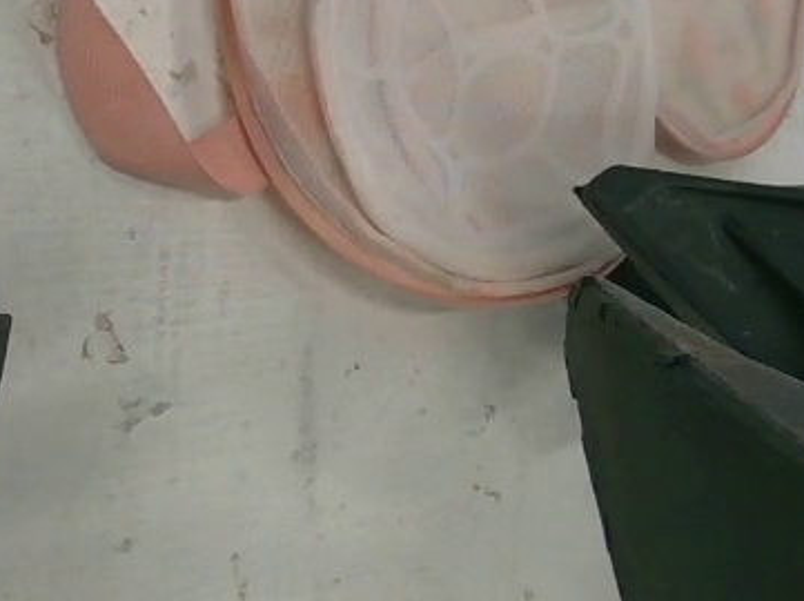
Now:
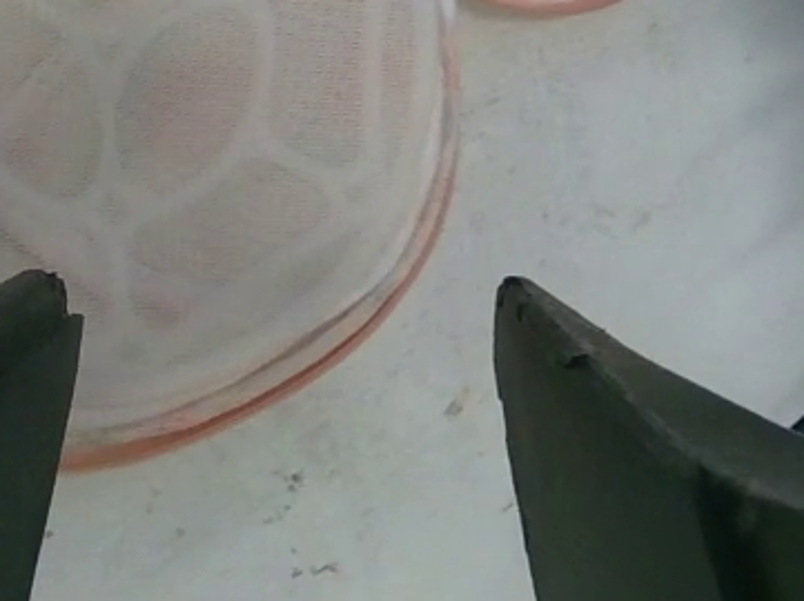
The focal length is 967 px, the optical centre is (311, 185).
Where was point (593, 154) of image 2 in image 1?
hidden
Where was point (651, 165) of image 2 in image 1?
hidden
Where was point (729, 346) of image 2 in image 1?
hidden
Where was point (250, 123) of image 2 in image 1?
[534, 136]
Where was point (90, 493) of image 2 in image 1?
[398, 340]
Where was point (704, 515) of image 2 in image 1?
on the gripper
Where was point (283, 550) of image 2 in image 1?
[484, 453]
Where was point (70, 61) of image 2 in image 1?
[460, 52]
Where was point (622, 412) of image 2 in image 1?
on the gripper
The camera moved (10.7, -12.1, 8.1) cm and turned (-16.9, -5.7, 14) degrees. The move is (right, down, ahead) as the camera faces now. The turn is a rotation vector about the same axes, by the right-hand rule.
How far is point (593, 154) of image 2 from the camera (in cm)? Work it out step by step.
In image 1: hidden, so can't triangulate
Estimated depth ≈ 29.8 cm
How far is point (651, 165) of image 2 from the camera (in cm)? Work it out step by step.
In image 1: hidden, so can't triangulate
Estimated depth ≈ 31.4 cm
